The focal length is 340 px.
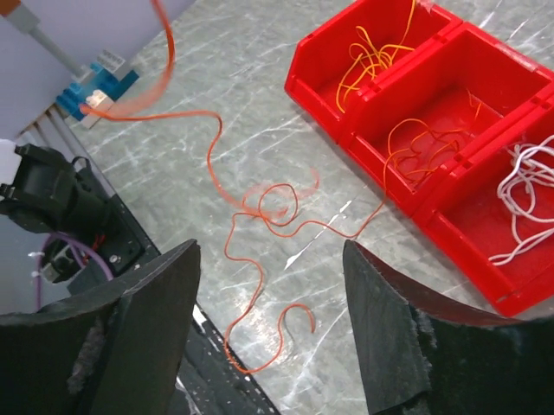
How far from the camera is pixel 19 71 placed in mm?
571

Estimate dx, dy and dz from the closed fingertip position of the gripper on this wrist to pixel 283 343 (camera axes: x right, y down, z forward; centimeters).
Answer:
(0.5, 12.8, 21.1)

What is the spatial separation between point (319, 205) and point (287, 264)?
8.0 centimetres

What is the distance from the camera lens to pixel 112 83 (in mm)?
584

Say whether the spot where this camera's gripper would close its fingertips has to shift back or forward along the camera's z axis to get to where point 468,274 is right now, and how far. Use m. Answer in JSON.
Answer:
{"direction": "forward", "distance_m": 0.158}

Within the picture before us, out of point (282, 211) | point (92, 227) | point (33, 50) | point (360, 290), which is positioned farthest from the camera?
point (33, 50)

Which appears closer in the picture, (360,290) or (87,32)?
(360,290)

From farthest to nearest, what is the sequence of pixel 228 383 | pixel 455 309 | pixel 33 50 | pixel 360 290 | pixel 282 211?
pixel 33 50
pixel 282 211
pixel 228 383
pixel 360 290
pixel 455 309

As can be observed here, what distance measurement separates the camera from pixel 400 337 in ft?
0.253

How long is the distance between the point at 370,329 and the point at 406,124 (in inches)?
14.30

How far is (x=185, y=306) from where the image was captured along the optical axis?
0.417ft

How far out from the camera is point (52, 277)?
472 mm

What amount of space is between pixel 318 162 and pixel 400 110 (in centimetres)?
11.4

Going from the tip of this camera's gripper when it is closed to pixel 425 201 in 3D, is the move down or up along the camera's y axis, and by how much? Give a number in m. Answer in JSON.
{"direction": "up", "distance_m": 0.022}

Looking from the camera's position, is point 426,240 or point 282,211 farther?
point 282,211

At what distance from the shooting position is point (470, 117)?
1.301ft

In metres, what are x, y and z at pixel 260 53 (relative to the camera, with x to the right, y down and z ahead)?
(-0.038, -0.244, 0.541)

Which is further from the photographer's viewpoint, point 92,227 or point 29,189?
point 92,227

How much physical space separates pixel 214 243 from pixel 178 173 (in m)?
0.129

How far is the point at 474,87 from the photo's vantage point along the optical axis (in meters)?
0.394

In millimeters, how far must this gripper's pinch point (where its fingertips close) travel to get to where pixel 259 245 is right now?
266

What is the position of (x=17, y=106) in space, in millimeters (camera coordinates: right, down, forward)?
(-474, -177, 599)

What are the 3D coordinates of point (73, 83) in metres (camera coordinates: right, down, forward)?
(-0.364, -0.212, 0.582)

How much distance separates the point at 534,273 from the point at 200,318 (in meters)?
0.350

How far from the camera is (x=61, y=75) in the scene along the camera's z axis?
61.4cm

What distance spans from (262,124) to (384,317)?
424mm

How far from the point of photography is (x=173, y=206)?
47.1 centimetres
